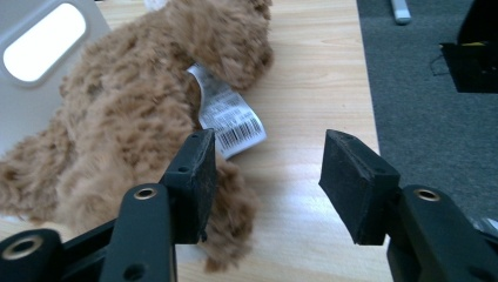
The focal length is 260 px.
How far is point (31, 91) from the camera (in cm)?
19.4
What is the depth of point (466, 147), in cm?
85.7
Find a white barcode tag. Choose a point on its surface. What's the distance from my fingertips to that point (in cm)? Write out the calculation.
Where the fingertips would meet: at (268, 155), depth ≈ 11.2 cm
White barcode tag: at (227, 114), depth ≈ 16.9 cm
Ahead = object depth - fingertip depth = 16.9 - 11.2 = 5.7 cm
Right of the fingertips ≈ -2.3 cm
Down from the fingertips ≈ -2.4 cm
Distance = √(ahead² + right² + down²) = √(5.7² + (-2.3)² + (-2.4)²) = 6.6 cm
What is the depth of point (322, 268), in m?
0.166
